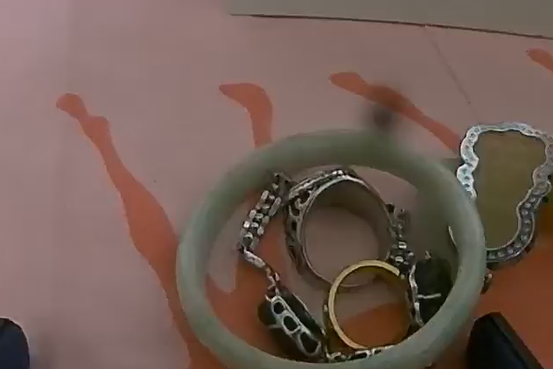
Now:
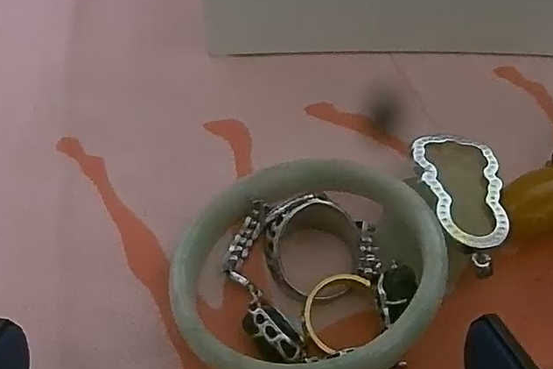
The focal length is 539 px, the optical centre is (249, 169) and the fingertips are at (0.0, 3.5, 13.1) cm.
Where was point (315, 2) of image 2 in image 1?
out of view
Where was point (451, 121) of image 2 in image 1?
[485, 102]
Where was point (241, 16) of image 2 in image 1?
out of view
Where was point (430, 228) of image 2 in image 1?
[471, 218]
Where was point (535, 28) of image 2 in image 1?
out of view
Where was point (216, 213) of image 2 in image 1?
[232, 185]
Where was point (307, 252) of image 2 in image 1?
[331, 233]
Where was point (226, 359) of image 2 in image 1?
[239, 353]
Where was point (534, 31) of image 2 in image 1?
out of view
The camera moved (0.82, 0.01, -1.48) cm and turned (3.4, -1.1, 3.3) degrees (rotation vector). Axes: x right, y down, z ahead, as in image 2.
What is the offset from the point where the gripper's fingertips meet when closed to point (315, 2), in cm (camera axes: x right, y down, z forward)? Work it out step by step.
In image 1: out of view, so can't triangulate
Estimated depth ~ 17.8 cm
Right of the camera ~ 2.3 cm
Down from the camera ~ -5.7 cm
Offset = (right, down, depth) - fingertips = (2.3, -5.7, 17.8) - (0.0, 3.5, 13.1) = (2.3, -9.2, 4.7) cm
Between the fingers? no
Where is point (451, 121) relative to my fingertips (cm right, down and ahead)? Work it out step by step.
In image 1: (485, 102)
Lens distortion: too large to triangulate
Estimated depth ~ 17.1 cm
Right of the camera ~ 6.8 cm
Down from the camera ~ -1.6 cm
Offset = (right, down, depth) - fingertips = (6.8, -1.6, 17.1) - (0.0, 3.5, 13.1) = (6.8, -5.1, 4.0) cm
Between the fingers? no
